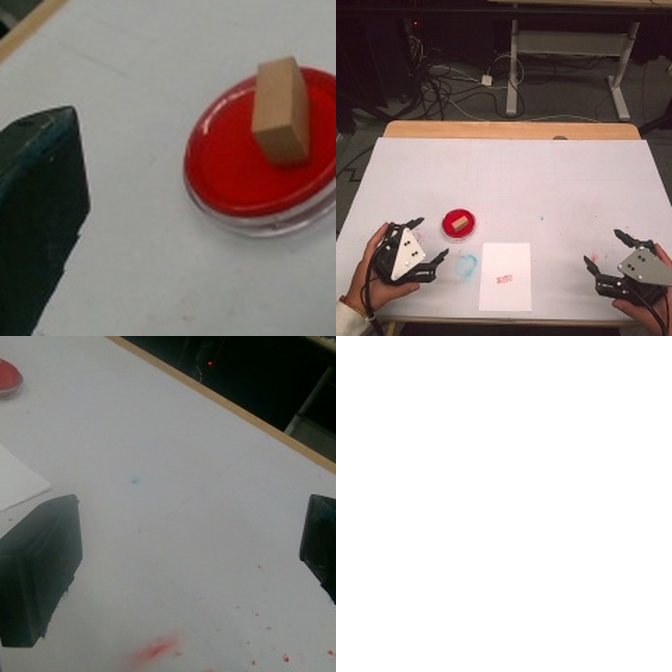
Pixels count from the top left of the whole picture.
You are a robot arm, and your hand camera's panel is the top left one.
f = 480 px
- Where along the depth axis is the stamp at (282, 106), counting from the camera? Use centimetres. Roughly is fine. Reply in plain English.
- The distance from the camera to the stamp at (282, 106) is 17 cm.
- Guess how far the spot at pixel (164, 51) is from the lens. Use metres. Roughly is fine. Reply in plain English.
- In camera coordinates, the spot at pixel (164, 51) has a depth of 0.30 m.
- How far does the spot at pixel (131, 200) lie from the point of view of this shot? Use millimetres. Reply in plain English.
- Relative to the camera, the spot at pixel (131, 200) sits at a depth of 238 mm.
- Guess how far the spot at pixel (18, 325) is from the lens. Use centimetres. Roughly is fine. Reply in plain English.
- The camera is separated from the spot at pixel (18, 325) by 8 cm.
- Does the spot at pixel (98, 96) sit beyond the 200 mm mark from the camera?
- Yes.
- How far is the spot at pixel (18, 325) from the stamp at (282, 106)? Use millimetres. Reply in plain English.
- The real-world distance between the spot at pixel (18, 325) and the stamp at (282, 106) is approximately 118 mm.
